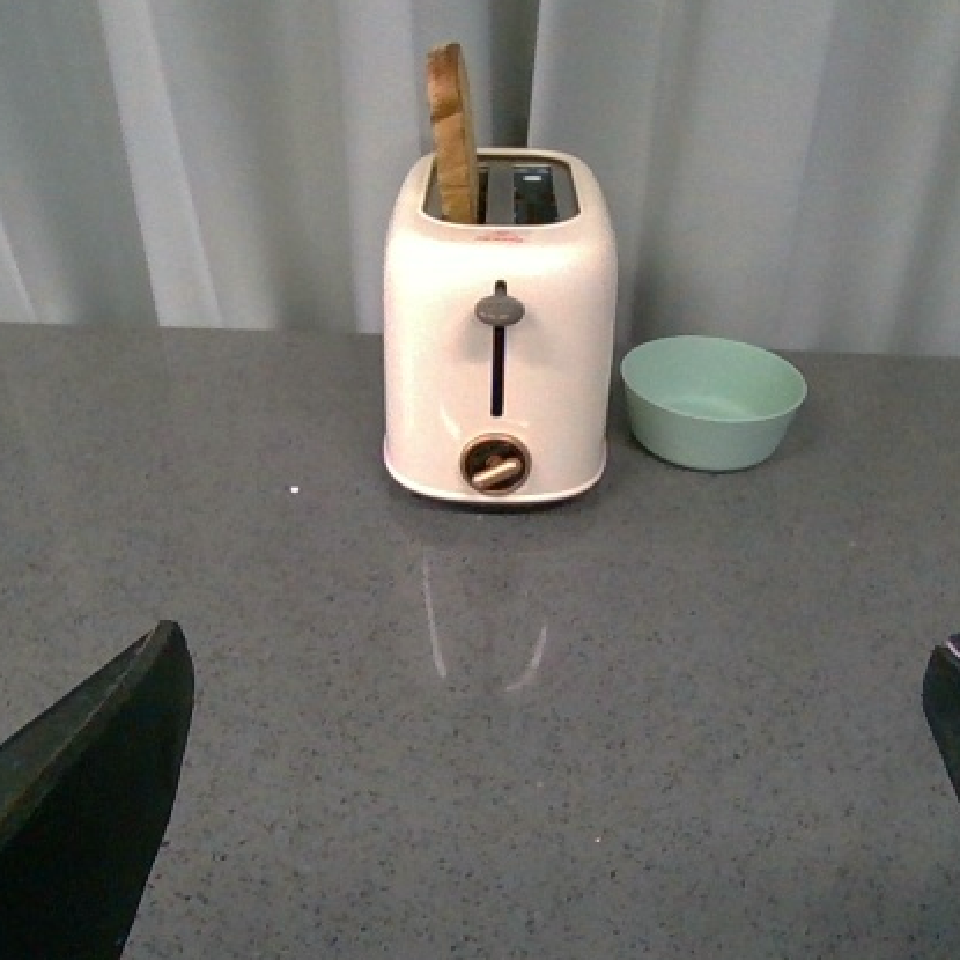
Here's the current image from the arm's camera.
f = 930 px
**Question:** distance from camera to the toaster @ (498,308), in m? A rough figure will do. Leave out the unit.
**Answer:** 0.45

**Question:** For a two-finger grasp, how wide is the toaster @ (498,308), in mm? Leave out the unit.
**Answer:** 123

